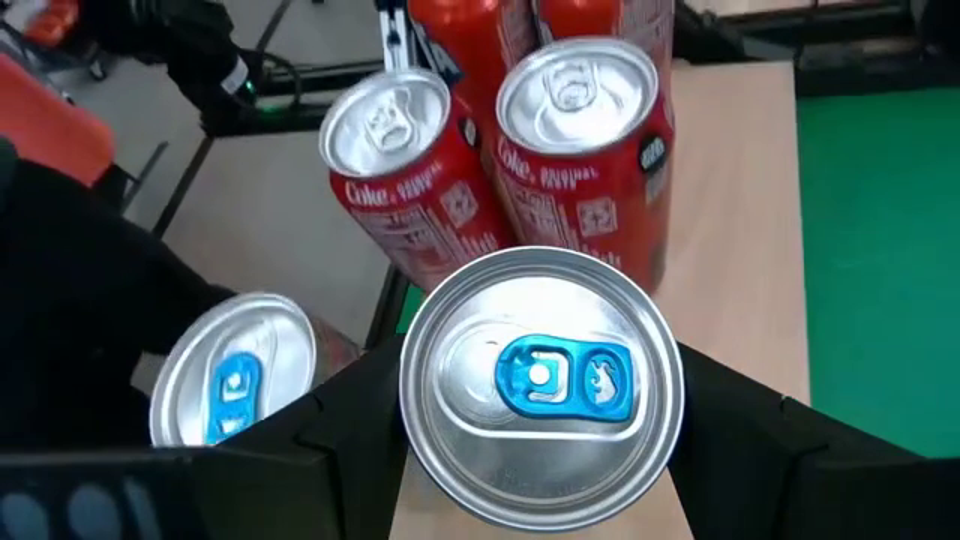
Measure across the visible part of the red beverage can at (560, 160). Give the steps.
Physical size ≈ 5.8 cm
Endpoints: (493, 156), (667, 167)
Size in the image = sqrt((667 - 493)^2 + (167 - 156)^2) = 174 px
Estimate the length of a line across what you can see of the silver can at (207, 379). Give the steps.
Physical size ≈ 5.1 cm
Endpoints: (150, 411), (309, 325)
Size in the image = sqrt((309 - 150)^2 + (411 - 325)^2) = 181 px
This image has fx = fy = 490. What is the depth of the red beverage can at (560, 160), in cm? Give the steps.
Distance = focal length * physical size / size in the image = 490 * 5.8 / 174 = 16.3 cm
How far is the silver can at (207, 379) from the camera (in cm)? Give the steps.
Distance = focal length * physical size / size in the image = 490 * 5.1 / 181 = 13.8 cm
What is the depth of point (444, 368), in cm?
9.6
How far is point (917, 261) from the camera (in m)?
0.26
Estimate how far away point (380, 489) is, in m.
0.08
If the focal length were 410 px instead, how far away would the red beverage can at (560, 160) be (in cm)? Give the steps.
Distance = focal length * physical size / size in the image = 410 * 5.8 / 174 = 13.7 cm
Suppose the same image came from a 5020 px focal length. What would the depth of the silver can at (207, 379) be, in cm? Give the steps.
Distance = focal length * physical size / size in the image = 5020 * 5.1 / 181 = 141.4 cm
